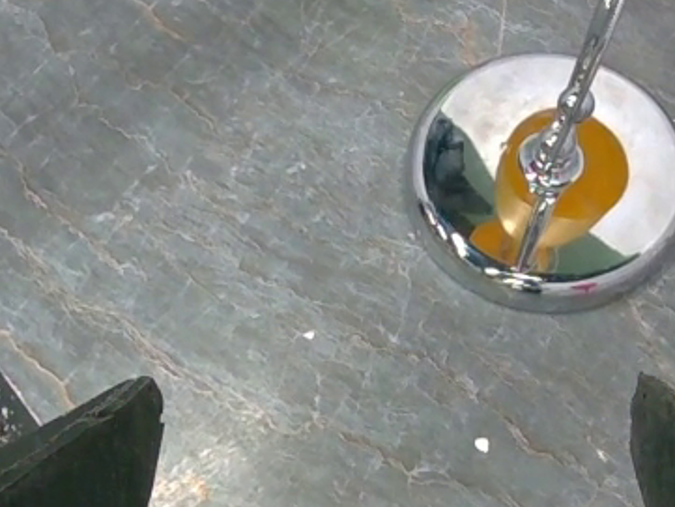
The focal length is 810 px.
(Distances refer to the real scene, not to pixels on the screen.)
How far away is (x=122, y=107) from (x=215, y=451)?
20.2cm

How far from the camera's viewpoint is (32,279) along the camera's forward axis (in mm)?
420

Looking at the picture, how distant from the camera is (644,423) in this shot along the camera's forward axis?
0.446 feet

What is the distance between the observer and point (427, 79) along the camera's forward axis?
45.7cm

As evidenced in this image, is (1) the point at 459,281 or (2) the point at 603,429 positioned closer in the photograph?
(2) the point at 603,429

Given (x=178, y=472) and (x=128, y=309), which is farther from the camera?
(x=128, y=309)

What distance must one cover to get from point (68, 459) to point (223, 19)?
409mm

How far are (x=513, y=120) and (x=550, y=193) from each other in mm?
47

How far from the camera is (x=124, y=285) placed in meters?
0.41

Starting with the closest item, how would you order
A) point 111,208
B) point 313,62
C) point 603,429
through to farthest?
point 603,429 < point 111,208 < point 313,62

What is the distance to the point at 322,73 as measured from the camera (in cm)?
46.3

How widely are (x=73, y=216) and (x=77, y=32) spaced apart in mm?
120

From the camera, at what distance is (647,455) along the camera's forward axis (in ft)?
0.44

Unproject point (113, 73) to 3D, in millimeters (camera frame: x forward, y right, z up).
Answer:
(472, -125, 100)

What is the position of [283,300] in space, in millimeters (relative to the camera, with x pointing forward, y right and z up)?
(405, -26, -24)

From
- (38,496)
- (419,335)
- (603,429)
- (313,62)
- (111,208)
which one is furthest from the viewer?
(313,62)

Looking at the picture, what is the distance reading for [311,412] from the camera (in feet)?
1.24

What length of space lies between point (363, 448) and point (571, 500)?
0.10 metres

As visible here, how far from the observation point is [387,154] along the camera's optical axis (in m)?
0.44

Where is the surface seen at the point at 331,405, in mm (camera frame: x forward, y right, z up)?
(380, -2, -72)

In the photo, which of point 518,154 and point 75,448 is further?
point 518,154

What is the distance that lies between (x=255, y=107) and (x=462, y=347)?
0.583 ft

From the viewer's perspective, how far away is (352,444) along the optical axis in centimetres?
37.1
